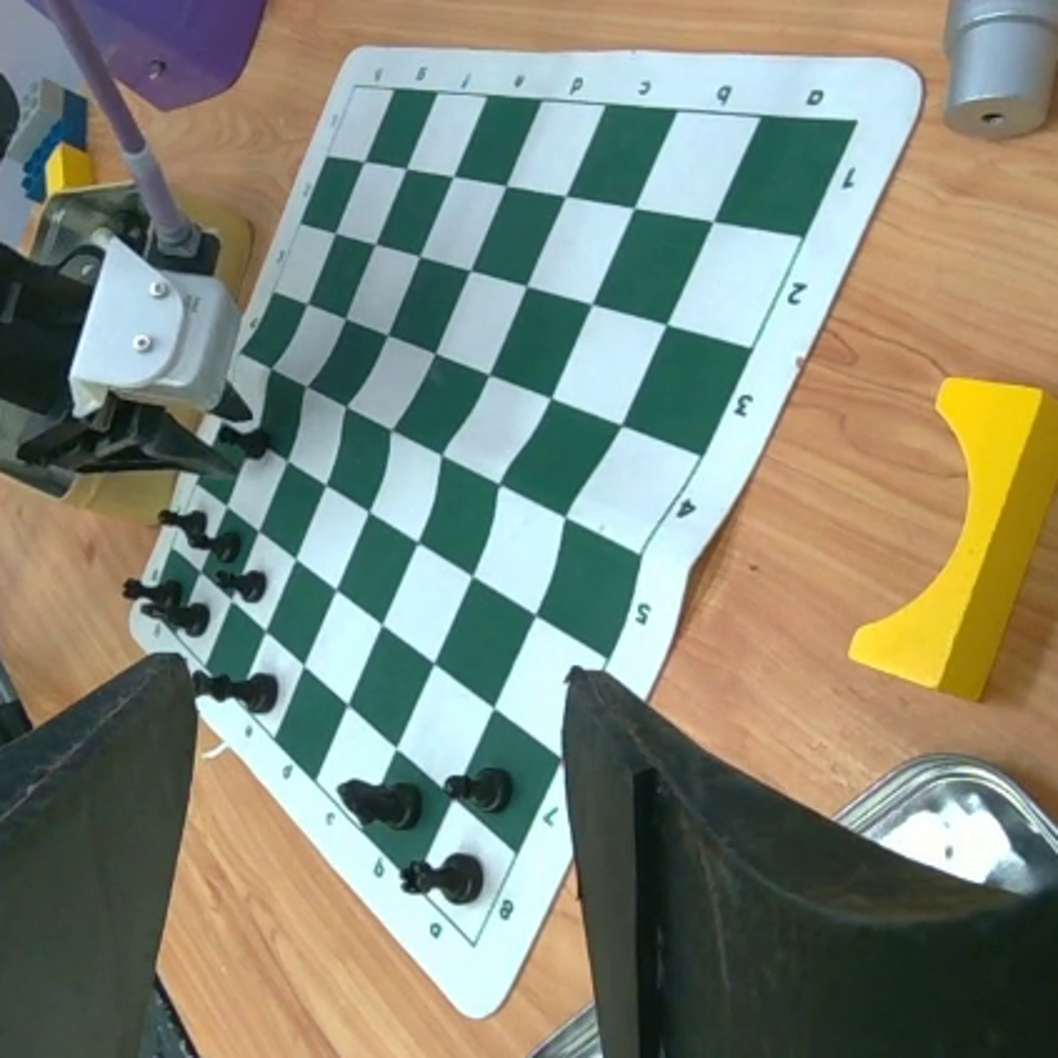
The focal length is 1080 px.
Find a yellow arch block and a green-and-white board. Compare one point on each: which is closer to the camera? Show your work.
Yellow arch block: at (931, 646), depth ~ 25.4 cm
Green-and-white board: at (579, 221), depth ~ 40.7 cm
Compare the depths: 25.4 < 40.7
Answer: yellow arch block
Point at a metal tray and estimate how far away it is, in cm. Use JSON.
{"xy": [946, 811], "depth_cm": 26.1}
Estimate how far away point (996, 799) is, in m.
0.25
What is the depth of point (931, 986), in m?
0.04
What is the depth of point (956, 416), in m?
0.26
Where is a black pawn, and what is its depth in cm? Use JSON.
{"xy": [461, 879], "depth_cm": 37.1}
